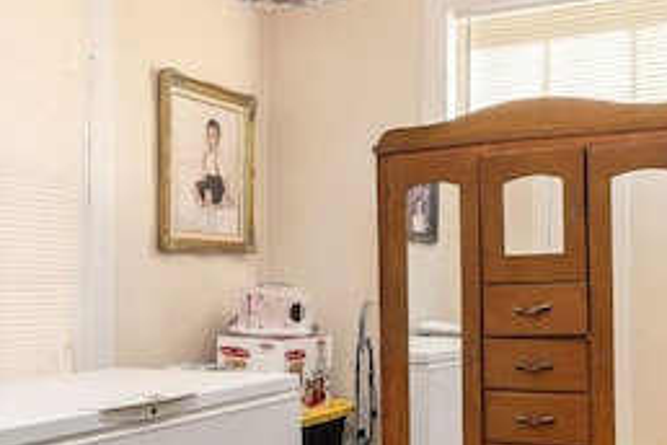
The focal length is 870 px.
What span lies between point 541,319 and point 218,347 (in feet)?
4.35

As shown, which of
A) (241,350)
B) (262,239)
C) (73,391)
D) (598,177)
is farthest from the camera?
(262,239)

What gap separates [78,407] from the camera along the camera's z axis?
1.90 metres

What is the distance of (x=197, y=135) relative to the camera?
354 centimetres

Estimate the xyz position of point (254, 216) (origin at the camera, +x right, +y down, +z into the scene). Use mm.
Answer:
(-342, -20, 3851)

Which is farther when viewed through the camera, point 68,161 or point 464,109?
point 464,109

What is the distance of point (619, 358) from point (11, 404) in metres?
1.68

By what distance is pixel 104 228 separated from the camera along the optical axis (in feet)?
10.1

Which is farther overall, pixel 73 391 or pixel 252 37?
pixel 252 37

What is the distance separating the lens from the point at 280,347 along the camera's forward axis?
3.25 m

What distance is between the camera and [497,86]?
137 inches

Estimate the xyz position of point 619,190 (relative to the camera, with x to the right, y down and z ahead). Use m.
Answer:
(0.85, -0.09, 2.56)

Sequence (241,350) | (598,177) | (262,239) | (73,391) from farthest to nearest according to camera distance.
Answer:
(262,239), (241,350), (598,177), (73,391)

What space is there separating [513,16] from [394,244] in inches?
46.0

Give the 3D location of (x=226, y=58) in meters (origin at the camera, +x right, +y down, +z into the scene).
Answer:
(-0.45, -0.68, 3.76)

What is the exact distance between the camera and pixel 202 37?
11.9ft

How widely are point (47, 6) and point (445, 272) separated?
1.57 meters

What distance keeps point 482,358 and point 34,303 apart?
1453mm

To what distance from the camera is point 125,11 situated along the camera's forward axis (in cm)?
324

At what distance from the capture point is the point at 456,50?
11.7 ft

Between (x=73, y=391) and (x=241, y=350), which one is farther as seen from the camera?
(x=241, y=350)

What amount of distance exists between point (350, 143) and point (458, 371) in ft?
4.32

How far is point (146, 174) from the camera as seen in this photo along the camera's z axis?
3308 millimetres
